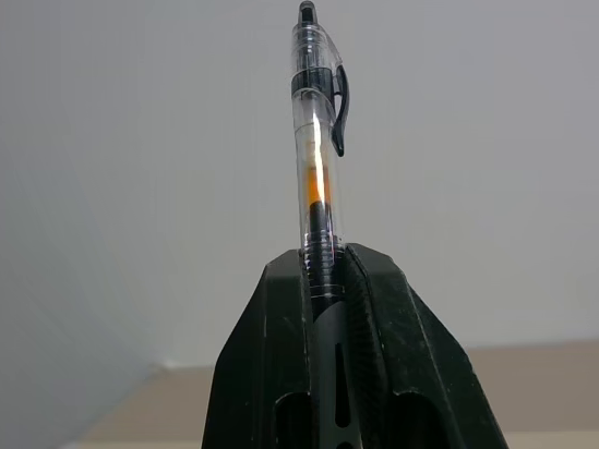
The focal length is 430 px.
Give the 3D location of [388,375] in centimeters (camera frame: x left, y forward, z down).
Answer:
(-1.2, 5.9, 2.1)

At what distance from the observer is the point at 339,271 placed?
92mm

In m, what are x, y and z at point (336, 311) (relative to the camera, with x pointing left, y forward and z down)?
(-0.007, 0.086, 0.017)

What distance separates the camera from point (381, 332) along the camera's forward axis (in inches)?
2.53

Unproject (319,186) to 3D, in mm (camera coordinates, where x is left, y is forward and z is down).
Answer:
(-5, 105, -9)

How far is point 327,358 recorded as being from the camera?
8.1 cm

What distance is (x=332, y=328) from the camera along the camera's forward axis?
0.084 meters

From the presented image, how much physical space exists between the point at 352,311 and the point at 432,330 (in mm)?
16

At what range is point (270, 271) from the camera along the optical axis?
0.084 metres

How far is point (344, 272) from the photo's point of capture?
9.0cm

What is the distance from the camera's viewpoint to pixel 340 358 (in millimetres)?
81

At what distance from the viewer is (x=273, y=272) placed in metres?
0.082

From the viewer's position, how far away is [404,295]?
2.79 inches
